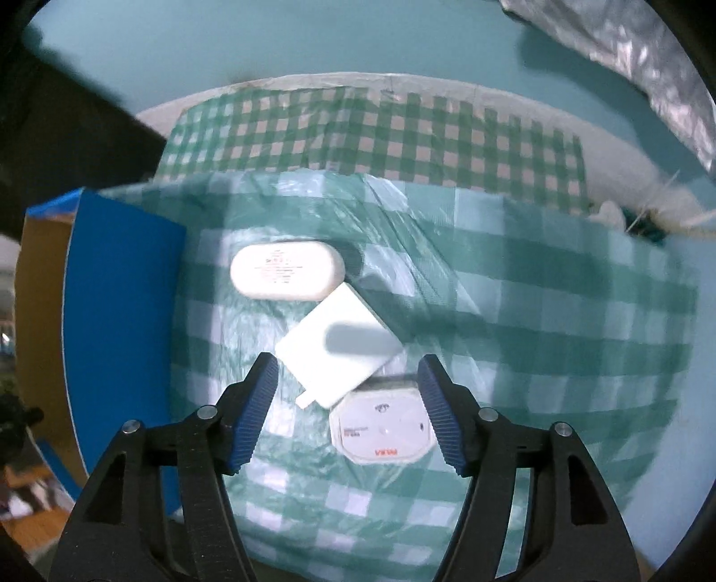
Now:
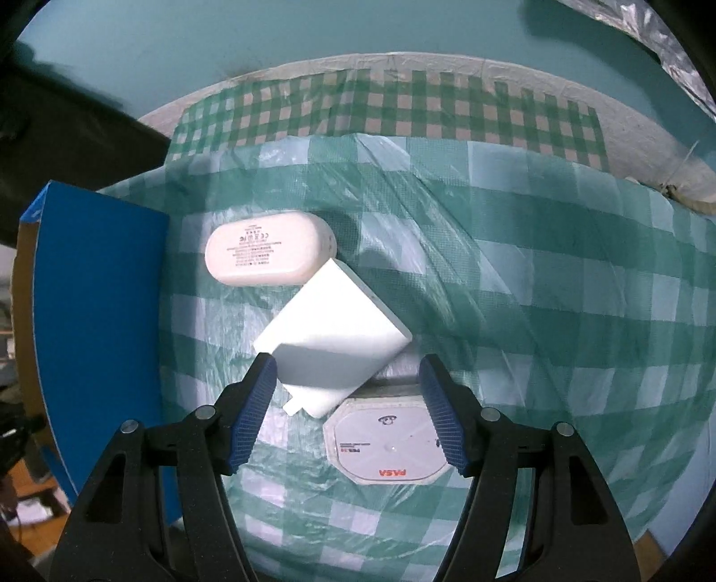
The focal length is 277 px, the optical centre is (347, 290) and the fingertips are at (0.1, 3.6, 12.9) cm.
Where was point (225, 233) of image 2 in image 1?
[252, 253]
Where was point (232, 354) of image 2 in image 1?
[247, 356]
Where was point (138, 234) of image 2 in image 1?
[160, 243]
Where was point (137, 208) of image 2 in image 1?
[159, 219]
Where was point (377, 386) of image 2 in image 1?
[373, 382]
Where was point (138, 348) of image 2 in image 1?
[153, 347]
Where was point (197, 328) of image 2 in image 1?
[213, 332]
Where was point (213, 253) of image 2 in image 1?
[240, 270]
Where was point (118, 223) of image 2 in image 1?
[142, 232]
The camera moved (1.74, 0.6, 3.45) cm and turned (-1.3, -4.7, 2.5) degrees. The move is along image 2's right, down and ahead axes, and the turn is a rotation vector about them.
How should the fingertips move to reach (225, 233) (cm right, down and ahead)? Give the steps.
In image 1: (252, 253)
Lens distortion: too large to triangulate
Estimated depth ≈ 13.6 cm
Right of the camera ≈ -6.5 cm
Down from the camera ≈ -3.0 cm
From the fingertips = (right, down, depth) − fingertips = (-6.5, -3.0, 13.6) − (0.1, 3.6, 12.9) = (-6.6, -6.6, 0.7) cm
Between the fingers? no
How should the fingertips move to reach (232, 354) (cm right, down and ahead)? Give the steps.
In image 1: (247, 356)
Lens distortion: small
With the camera's turn undone = (247, 356) rotated by (1.3, 4.7, -2.5) degrees = (275, 352)
Disparity in x = 275 − 232 = 43 px
Pixels from centre = 275 − 347 = -72 px
Depth = (focal length × move right − pixels from centre × move ahead) / disparity = (277 × 1.74 − (-72) × 3.45) / 43 = (481.98 − (-248.4)) / 43 = 730.38 / 43 = 17.0 cm
Right of the camera ≈ -7.6 cm
Down from the camera ≈ 4.3 cm
From the fingertips = (right, down, depth) − fingertips = (-7.6, 4.3, 17.0) − (0.1, 3.6, 12.9) = (-7.7, 0.7, 4.1) cm
Between the fingers? no
